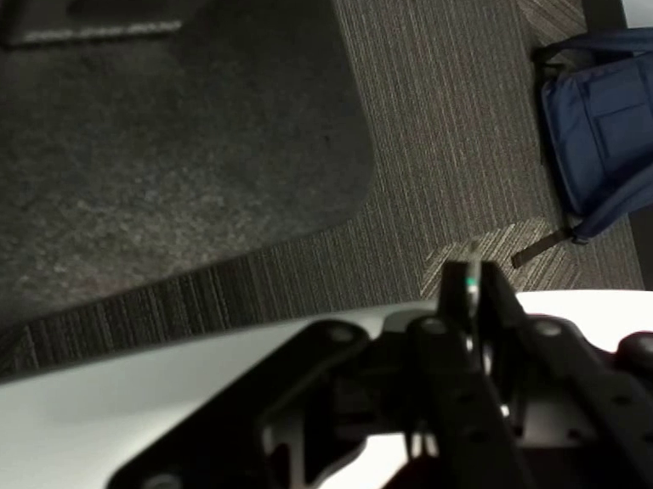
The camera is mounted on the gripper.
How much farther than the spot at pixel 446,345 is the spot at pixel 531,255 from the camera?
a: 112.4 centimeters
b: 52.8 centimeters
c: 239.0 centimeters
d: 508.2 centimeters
a: 112.4 centimeters

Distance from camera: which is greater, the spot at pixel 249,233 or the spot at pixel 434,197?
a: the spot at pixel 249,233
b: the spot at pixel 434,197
b: the spot at pixel 434,197

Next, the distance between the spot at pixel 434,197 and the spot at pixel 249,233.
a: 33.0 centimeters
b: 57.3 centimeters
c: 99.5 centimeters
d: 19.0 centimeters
c: 99.5 centimeters

